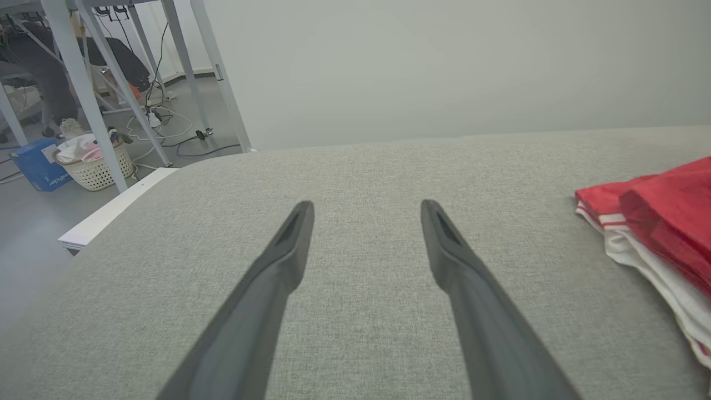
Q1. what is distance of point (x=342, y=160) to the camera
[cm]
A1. roughly 38.2 centimeters

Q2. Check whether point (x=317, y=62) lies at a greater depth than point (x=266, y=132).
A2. no

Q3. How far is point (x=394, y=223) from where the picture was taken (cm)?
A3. roughly 26.2 centimeters

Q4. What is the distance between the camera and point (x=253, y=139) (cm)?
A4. roughly 71.3 centimeters

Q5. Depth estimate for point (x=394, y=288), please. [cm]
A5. roughly 20.7 centimeters

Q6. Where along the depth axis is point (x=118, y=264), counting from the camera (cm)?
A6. roughly 26.6 centimeters

